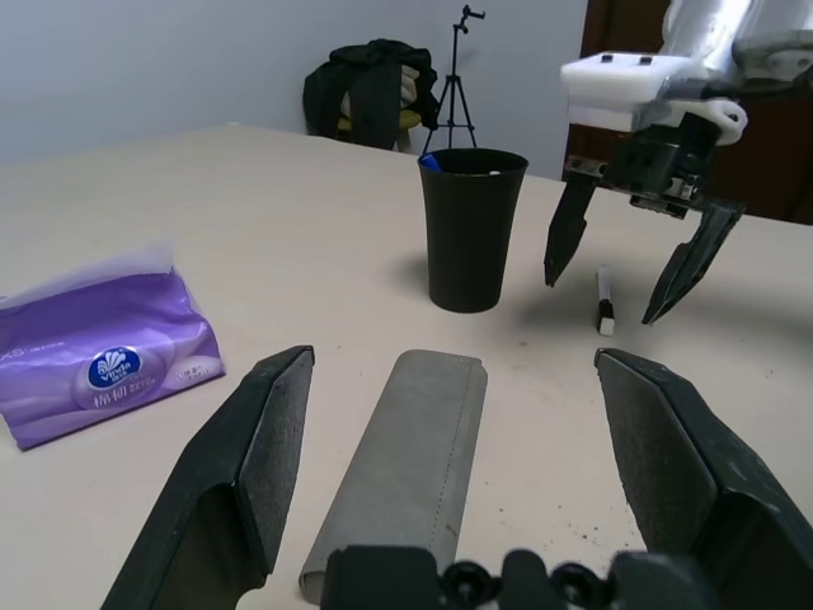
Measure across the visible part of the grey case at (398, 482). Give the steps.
Physical size ≈ 5.7 cm
Opposite edges: (351, 461), (463, 512)
Apparent size = √((463 - 351)² + (512 - 461)²) = 123 px
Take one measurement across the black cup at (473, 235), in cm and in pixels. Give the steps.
Physical size ≈ 13.2 cm
Opposite edges: (473, 149), (473, 311)
Apparent size = 311 - 149 = 162 px
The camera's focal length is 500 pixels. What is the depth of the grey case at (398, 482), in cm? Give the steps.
Depth = focal length · physical size / apparent size = 500 · 5.7 / 123 = 23.2 cm
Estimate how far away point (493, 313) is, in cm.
40.1
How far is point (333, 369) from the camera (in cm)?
34.1
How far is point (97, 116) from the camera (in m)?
1.253
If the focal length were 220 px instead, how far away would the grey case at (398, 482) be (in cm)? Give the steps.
Depth = focal length · physical size / apparent size = 220 · 5.7 / 123 = 10.2 cm
